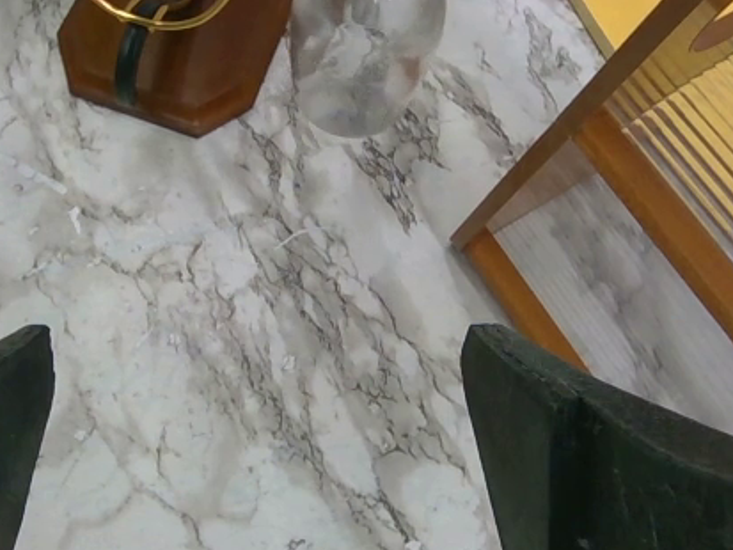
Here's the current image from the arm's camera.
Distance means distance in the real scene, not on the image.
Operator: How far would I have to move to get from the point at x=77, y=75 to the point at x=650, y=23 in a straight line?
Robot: 337 mm
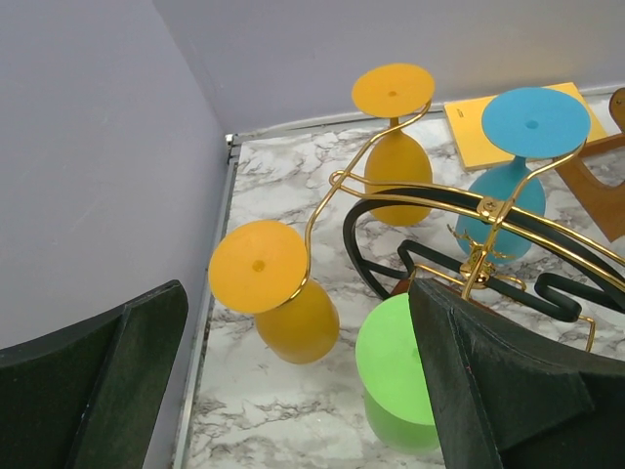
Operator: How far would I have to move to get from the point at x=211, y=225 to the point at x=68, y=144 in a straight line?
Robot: 316 mm
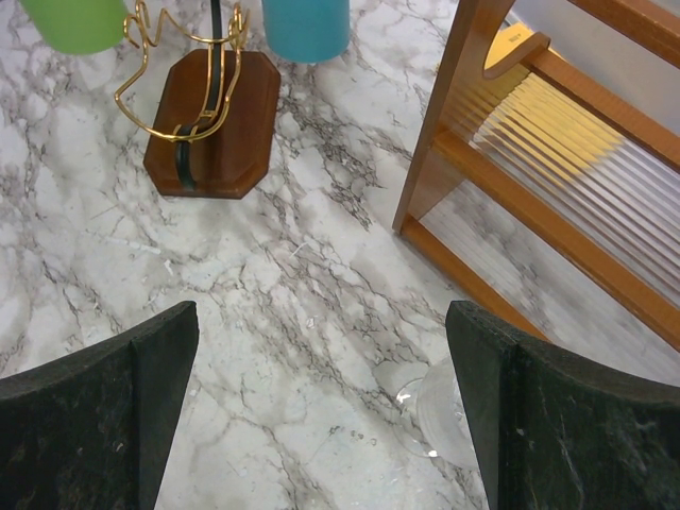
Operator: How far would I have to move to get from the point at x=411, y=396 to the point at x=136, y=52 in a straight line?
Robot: 540 mm
